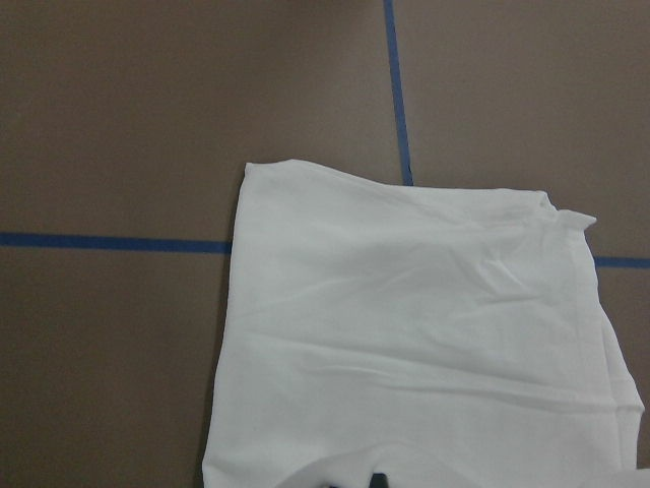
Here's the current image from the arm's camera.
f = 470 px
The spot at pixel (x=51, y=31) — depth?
Somewhere near 16.1 inches.
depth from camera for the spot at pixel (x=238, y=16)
Depth: 17.9 inches.
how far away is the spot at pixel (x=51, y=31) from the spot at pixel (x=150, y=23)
3.3 inches or so.
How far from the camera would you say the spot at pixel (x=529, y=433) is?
Approximately 14.5 inches.
